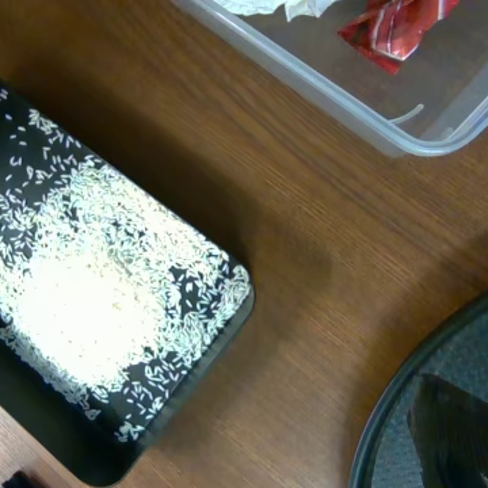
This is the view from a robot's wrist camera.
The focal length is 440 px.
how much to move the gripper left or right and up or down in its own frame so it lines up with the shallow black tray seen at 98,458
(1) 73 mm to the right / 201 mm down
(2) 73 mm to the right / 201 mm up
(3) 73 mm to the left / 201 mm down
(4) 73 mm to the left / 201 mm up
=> 3
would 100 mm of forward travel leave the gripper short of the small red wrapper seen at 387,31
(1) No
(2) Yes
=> 2
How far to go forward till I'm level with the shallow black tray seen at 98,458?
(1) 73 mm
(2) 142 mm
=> 2
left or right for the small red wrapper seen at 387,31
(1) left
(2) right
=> 2
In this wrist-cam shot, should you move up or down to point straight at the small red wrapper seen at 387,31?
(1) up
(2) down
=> 1
